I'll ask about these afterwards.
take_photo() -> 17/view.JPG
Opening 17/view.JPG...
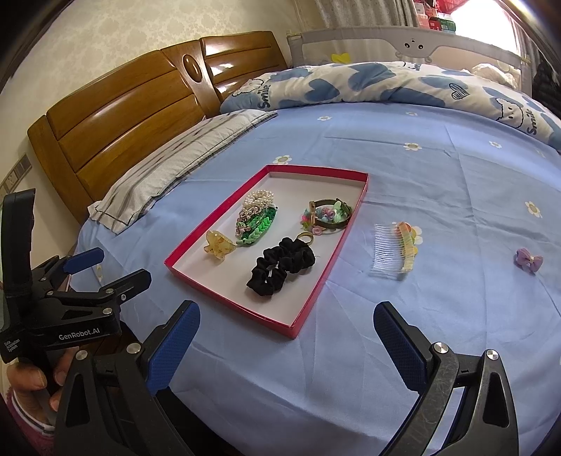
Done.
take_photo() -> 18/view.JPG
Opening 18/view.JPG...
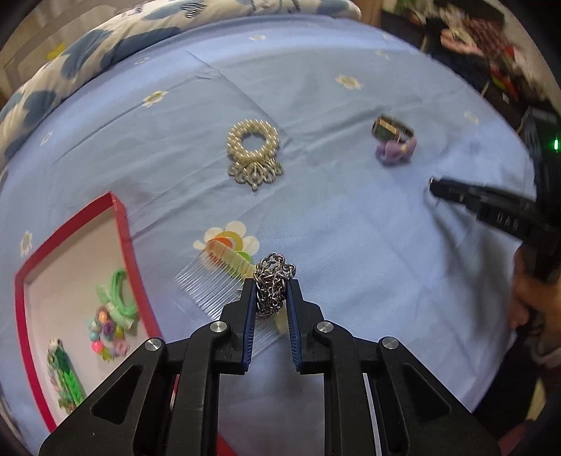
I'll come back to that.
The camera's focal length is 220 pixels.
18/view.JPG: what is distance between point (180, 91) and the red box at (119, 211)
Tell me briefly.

My estimate is 9.2 inches.

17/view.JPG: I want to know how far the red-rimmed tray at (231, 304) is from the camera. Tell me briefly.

Depth: 8.3 inches.

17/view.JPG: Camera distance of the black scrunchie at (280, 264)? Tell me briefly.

The camera is 9.4 inches from the black scrunchie at (280, 264).

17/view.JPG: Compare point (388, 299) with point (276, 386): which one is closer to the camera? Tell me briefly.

That would be point (276, 386).

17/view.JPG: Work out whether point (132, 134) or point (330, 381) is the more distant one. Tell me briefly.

Point (132, 134).

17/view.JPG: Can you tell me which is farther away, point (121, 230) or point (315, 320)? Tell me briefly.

Point (121, 230) is further.

